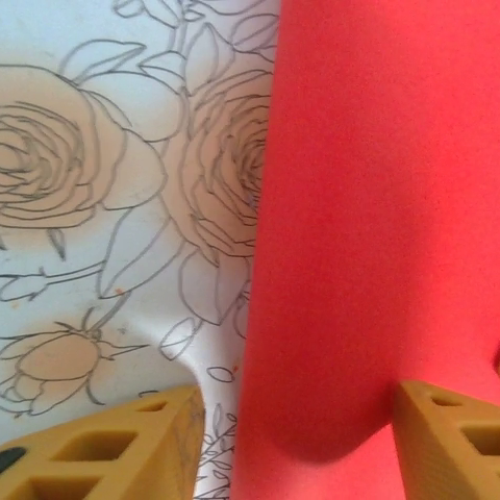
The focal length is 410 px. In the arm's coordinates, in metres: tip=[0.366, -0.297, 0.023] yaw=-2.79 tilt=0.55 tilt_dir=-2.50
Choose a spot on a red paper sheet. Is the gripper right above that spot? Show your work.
Red paper sheet: at (447, 153)
Spot straight below the gripper: (297, 402)
Offset right in the image ≈ 0.033 m
Offset up in the image ≈ 0.054 m
Image right, in the arm's axes = (cos(yaw), sin(yaw)) = (cos(-2.79), sin(-2.79)) = (-0.939, -0.344)
Image up, in the arm's axes = (-sin(yaw), cos(yaw)) = (0.344, -0.939)
Move = offset right × image right + offset up × image up = 0.033 × (-0.939, -0.344) + 0.054 × (0.344, -0.939) = (-0.012, -0.062) m
Target = tip + move = (0.366, -0.297) + (-0.012, -0.062) = (0.354, -0.359) m
Distance to move = √((-0.012)² + (-0.062)²) = 0.063 m
Lined up (within 0.02 m)? 0.063 ≥ 0.02, so no
